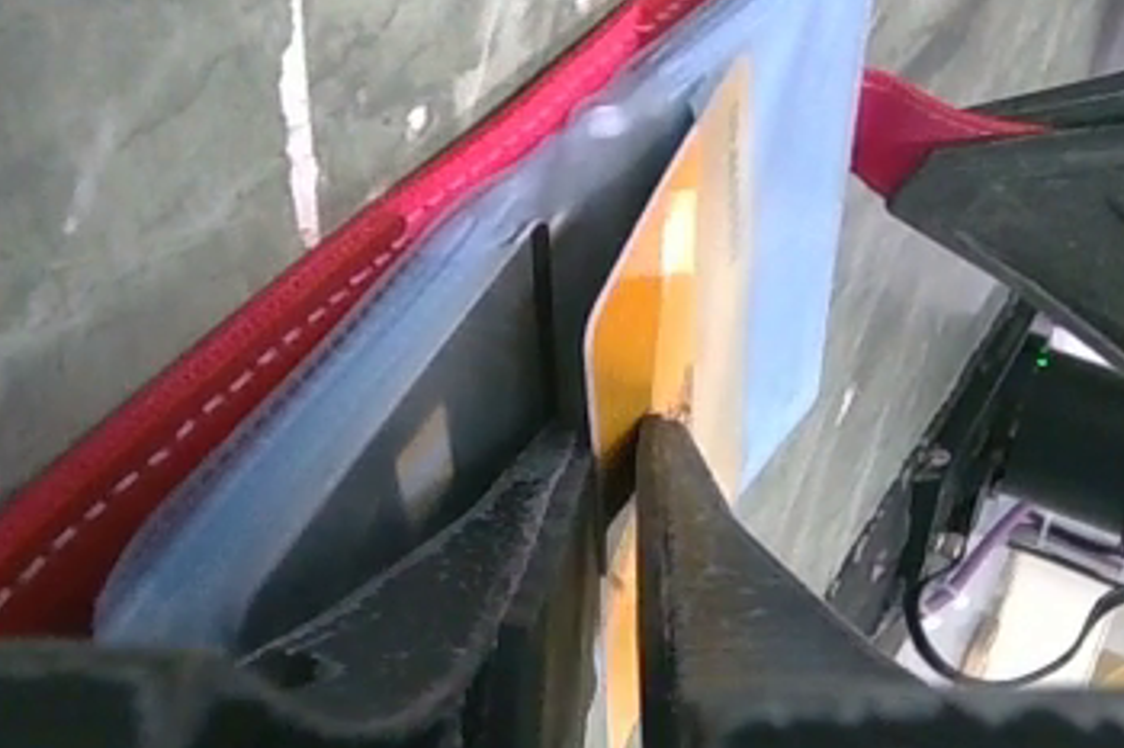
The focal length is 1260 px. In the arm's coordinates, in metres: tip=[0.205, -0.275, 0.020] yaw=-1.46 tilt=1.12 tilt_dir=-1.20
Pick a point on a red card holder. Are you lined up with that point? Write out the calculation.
Red card holder: pixel (24, 576)
Going straight down, the gripper lands at: (648, 445)
Gap right in the picture ≈ -0.065 m
Gap up in the picture ≈ 0.036 m (as if seen from straight overhead; perspective puts the point's pixel below the landing spot)
Picture right, in the arm's axes = (cos(yaw), sin(yaw)) = (cos(-1.46), sin(-1.46)) = (0.111, -0.994)
Picture up, in the arm's axes = (-sin(yaw), cos(yaw)) = (0.994, 0.111)
Move = gap right · picture right + gap up · picture up = -0.065 · (0.111, -0.994) + 0.036 · (0.994, 0.111) = (0.029, 0.069) m
New position = tip + move = (0.205, -0.275) + (0.029, 0.069) = (0.234, -0.206) m
Distance to move = √(0.029² + 0.069²) = 0.075 m
Lined up (within 0.02 m)? 0.075 ≥ 0.02, so no
